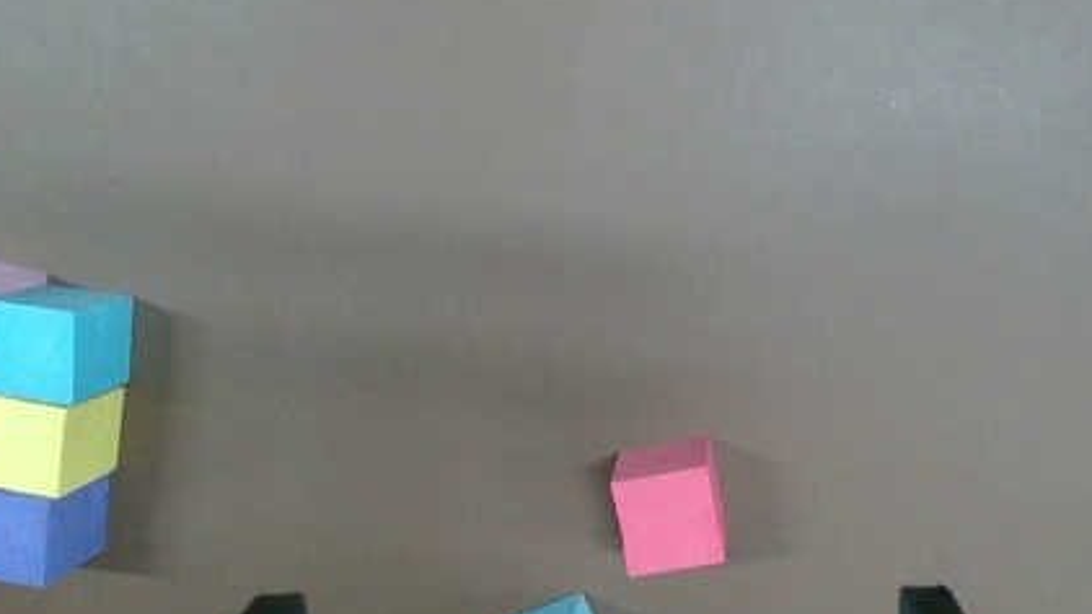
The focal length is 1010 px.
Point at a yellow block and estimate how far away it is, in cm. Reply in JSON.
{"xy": [32, 446], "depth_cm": 60.4}
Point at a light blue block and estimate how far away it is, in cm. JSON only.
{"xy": [55, 343], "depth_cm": 59.9}
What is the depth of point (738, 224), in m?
0.627
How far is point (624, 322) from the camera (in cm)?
63.9
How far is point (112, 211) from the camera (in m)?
0.655
